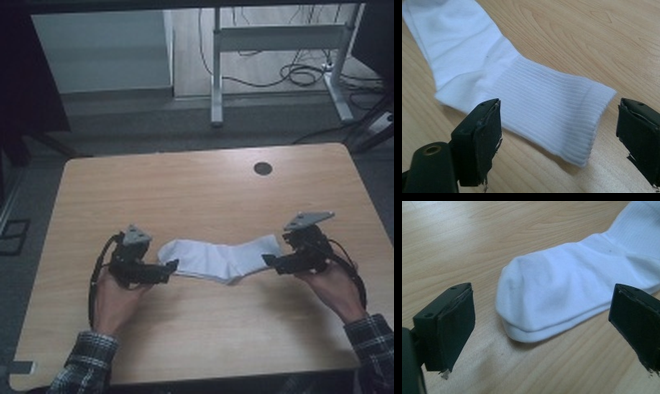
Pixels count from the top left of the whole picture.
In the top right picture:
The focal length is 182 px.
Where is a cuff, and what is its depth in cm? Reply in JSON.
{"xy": [551, 112], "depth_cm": 15.6}
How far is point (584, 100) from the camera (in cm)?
15.0
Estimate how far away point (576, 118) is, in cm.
14.5
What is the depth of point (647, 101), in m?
0.170
